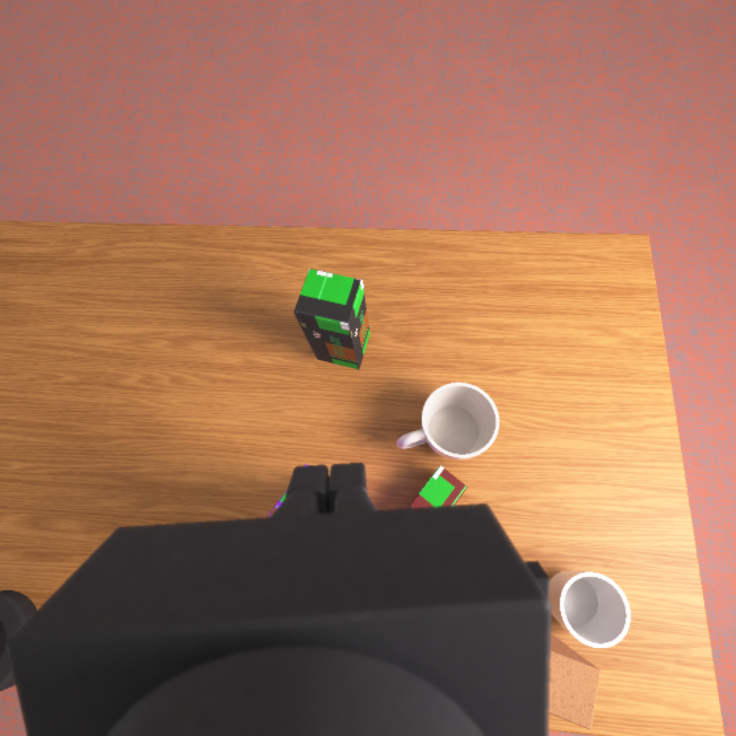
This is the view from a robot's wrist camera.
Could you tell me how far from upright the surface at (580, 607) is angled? 90°
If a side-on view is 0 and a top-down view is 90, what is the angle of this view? 71°
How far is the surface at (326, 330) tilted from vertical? 0°
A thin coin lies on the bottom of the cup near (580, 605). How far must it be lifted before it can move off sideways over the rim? 47 mm
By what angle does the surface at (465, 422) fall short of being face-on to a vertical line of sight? 1°
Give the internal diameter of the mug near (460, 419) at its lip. 66 mm
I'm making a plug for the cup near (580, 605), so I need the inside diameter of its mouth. 50 mm
